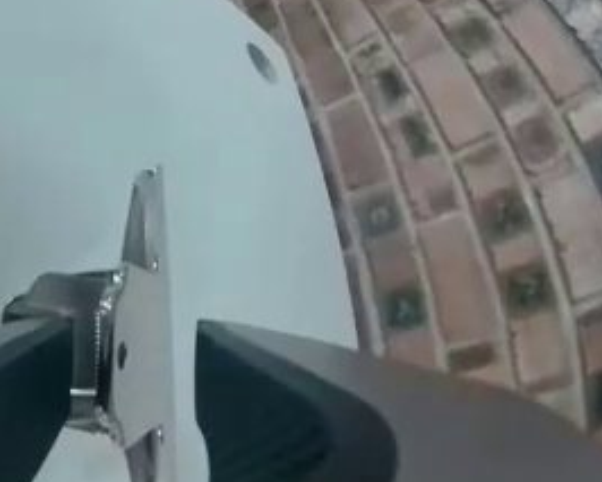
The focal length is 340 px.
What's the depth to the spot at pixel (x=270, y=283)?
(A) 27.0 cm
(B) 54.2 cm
A
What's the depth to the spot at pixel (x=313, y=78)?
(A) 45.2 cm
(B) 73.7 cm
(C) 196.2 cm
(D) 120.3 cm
A
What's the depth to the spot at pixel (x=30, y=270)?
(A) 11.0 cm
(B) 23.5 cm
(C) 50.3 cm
A
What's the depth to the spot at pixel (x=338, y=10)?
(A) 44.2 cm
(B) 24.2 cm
A
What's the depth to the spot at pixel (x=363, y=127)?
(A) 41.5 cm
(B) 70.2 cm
A
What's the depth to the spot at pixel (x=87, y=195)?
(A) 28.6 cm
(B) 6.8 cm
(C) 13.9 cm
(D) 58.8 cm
C
